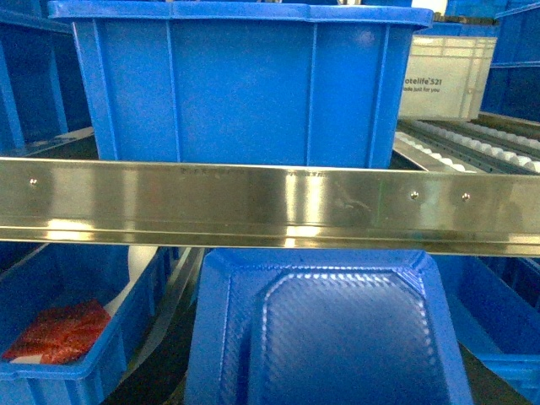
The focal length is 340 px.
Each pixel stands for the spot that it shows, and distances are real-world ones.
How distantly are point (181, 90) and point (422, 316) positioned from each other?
1.053 ft

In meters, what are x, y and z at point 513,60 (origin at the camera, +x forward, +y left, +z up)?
(1.072, -0.749, 0.481)

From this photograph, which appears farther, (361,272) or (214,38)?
(214,38)

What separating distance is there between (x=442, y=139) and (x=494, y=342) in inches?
21.65

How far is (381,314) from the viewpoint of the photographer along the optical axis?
6.3 cm

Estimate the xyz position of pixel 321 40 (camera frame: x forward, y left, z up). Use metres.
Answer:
(0.310, -0.040, 0.156)

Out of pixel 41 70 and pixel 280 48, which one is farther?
pixel 41 70

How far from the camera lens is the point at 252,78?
0.323 metres

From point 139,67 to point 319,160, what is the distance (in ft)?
0.644

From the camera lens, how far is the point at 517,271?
1.040 metres

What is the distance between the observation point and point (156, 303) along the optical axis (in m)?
0.963

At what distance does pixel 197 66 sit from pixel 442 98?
884mm

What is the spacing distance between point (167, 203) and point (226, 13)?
184 millimetres

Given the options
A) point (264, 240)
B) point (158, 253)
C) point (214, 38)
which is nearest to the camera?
point (214, 38)

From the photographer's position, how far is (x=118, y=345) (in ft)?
2.300

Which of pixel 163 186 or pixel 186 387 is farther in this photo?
pixel 163 186

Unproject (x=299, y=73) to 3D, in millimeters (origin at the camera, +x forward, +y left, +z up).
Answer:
(322, -22, 131)

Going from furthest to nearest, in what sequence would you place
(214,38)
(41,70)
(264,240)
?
(41,70) → (264,240) → (214,38)

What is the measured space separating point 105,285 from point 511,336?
110.9cm

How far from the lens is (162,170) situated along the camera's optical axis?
330 millimetres

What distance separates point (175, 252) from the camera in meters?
1.154

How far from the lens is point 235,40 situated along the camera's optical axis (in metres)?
0.308

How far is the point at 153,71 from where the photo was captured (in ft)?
1.051
